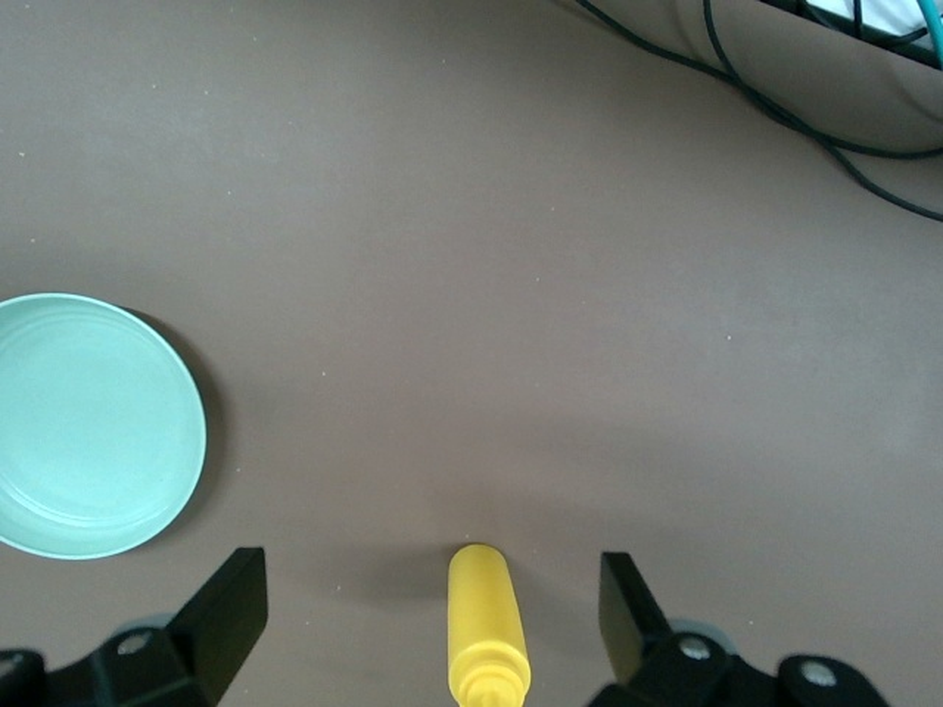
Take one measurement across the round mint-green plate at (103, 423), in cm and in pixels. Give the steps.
Actual size ≈ 19.1 cm
Edges: (103, 302), (103, 556)
Size in the image = 556 − 302 = 254 px
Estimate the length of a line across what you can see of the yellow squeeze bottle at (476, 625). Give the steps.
Actual size ≈ 4.6 cm
Edges: (448, 625), (520, 625)
Size in the image = 520 − 448 = 72 px
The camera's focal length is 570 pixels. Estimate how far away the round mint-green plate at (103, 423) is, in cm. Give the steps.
Depth = focal length × actual size / size in the image = 570 × 19.1 / 254 = 42.9 cm
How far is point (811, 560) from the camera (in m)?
0.475
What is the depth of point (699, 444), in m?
0.458
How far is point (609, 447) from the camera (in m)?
0.456
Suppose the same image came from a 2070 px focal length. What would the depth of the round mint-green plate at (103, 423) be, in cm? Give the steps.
Depth = focal length × actual size / size in the image = 2070 × 19.1 / 254 = 155.7 cm
